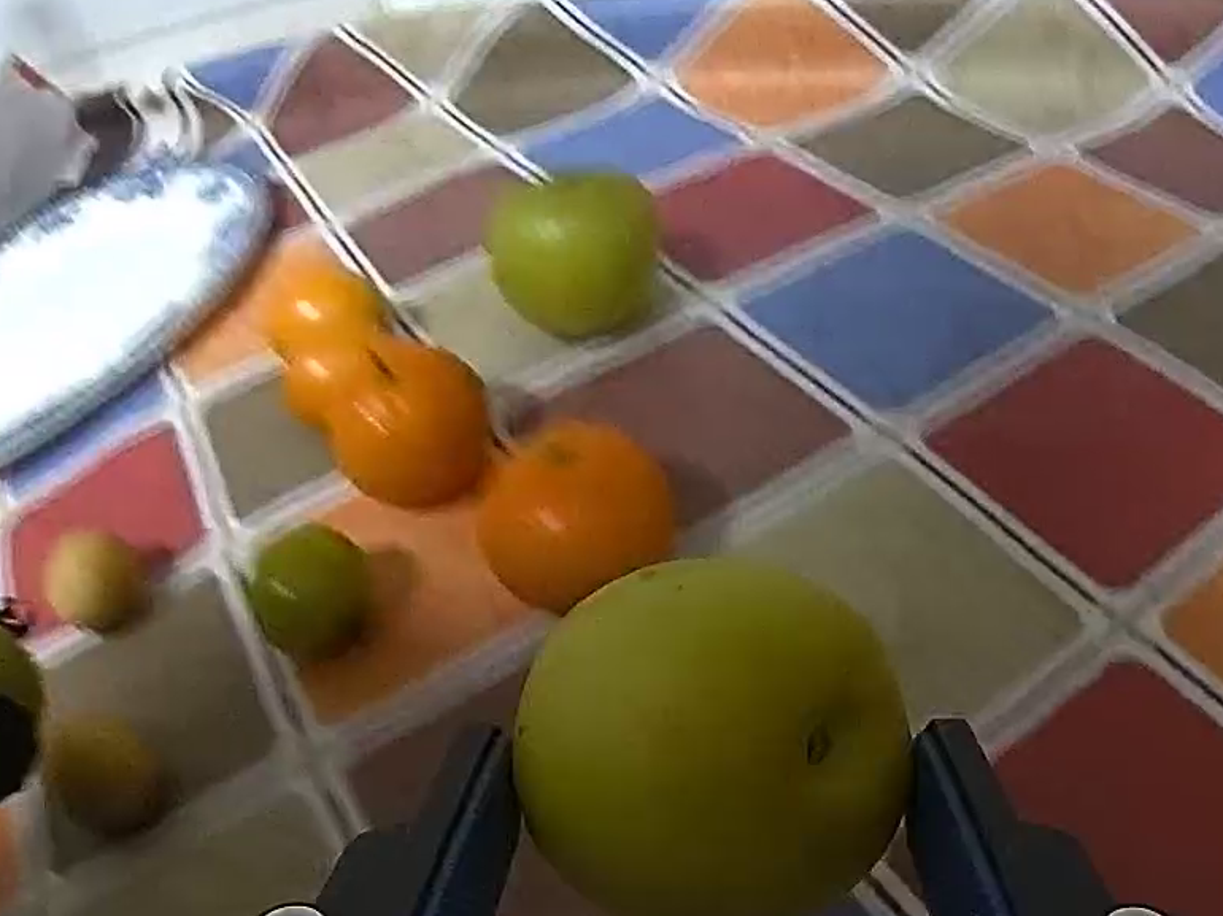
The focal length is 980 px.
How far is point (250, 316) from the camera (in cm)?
31.6
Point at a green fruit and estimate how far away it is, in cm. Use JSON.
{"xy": [710, 735], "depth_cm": 10.6}
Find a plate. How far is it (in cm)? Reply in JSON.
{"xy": [92, 292], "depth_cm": 34.8}
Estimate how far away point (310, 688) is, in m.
0.203
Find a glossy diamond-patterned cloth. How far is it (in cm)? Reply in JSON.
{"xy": [1177, 364], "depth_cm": 24.5}
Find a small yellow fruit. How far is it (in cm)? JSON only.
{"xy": [92, 572], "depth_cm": 21.0}
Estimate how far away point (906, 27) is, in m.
0.365
